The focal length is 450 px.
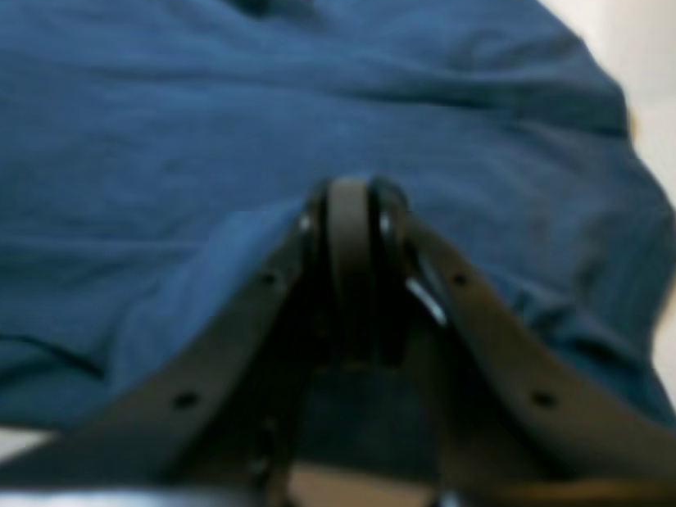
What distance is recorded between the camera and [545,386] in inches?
2.24

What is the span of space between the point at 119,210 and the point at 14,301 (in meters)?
0.071

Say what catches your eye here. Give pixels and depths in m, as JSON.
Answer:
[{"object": "t-shirt", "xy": [87, 114], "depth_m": 0.294}]

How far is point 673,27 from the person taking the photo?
272 mm

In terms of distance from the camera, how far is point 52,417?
0.232m

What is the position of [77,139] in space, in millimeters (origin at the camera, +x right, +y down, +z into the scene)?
(-160, -71, 287)

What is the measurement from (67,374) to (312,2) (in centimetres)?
27.5

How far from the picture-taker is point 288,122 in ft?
0.907

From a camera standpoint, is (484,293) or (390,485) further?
(390,485)

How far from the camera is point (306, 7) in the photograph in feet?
1.013

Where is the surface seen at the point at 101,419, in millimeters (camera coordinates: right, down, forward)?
(-27, 19, 54)

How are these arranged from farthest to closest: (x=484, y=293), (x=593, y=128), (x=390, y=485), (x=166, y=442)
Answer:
1. (x=593, y=128)
2. (x=390, y=485)
3. (x=484, y=293)
4. (x=166, y=442)

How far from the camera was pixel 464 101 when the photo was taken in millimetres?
269

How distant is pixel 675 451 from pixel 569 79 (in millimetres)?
276

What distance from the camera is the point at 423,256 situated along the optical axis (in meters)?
0.087

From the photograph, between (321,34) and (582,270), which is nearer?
(582,270)

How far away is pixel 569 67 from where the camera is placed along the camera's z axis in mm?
269

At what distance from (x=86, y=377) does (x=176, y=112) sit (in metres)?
0.162
